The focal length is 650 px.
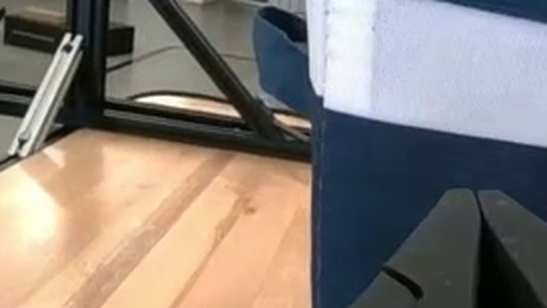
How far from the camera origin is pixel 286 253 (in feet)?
1.851

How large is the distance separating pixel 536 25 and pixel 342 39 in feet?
0.136

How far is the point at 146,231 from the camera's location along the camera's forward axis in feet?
1.911

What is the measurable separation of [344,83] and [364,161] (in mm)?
19

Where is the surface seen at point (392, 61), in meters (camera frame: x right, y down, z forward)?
(0.026, -0.020, 0.137)

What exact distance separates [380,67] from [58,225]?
1.599ft

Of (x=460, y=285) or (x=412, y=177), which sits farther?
(x=412, y=177)

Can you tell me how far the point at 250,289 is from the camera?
0.508 metres

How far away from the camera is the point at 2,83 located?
0.874m

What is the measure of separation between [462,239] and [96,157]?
678 mm

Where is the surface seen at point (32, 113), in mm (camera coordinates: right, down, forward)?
(-239, -44, 725)

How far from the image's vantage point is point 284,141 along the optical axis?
2.521ft

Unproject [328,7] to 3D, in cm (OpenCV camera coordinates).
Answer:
(1.2, -3.2, 14.0)

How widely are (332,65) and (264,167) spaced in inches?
23.71

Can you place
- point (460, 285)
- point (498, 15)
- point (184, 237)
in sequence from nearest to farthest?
1. point (460, 285)
2. point (498, 15)
3. point (184, 237)

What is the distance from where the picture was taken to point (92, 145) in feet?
2.491

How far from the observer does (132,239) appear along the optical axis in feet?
1.857

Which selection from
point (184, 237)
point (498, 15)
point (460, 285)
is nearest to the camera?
point (460, 285)

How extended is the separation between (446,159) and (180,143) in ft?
2.173

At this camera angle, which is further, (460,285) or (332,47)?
(332,47)

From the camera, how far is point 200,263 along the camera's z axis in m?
0.538

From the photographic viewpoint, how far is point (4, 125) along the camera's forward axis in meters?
0.835
